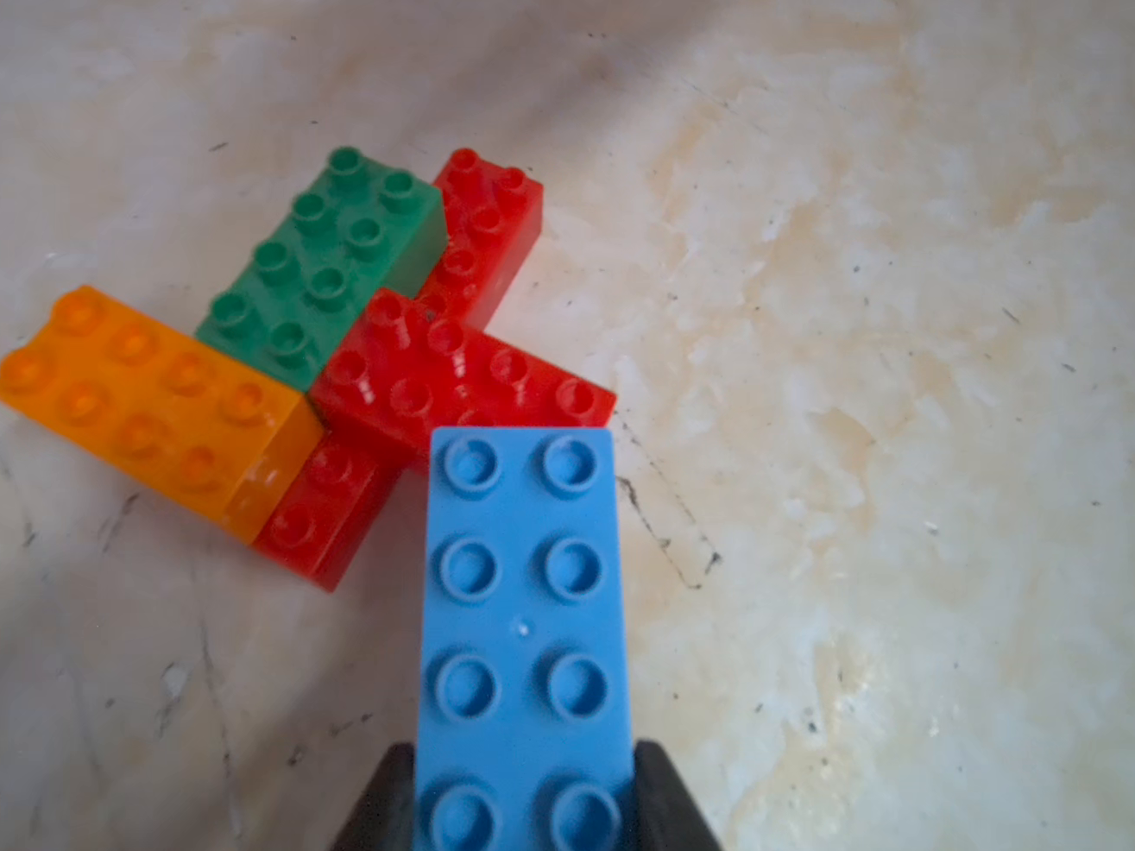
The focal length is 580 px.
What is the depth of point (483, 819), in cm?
7.9
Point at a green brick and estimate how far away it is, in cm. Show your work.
Pixel: (359, 240)
Edge pixels: (257, 368), (412, 175)
Size in pixels = √((412 − 257)² + (368 − 175)²) = 248 px
True size ≈ 6.1 cm
Depth = focal length × true size ÷ size in pixels = 580 × 6.1 ÷ 248 = 14.3 cm
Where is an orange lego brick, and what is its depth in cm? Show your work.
Pixel: (141, 394)
Edge pixels: (39, 334), (294, 479)
Size in pixels = √((294 − 39)² + (479 − 334)²) = 293 px
True size ≈ 6.5 cm
Depth = focal length × true size ÷ size in pixels = 580 × 6.5 ÷ 293 = 12.9 cm
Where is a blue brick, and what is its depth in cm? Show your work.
Pixel: (526, 721)
Edge pixels: (422, 658), (625, 658)
Size in pixels = 625 − 422 = 203 px
True size ≈ 3.0 cm
Depth = focal length × true size ÷ size in pixels = 580 × 3.0 ÷ 203 = 8.6 cm
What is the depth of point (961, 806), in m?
0.14
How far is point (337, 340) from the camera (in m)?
0.13
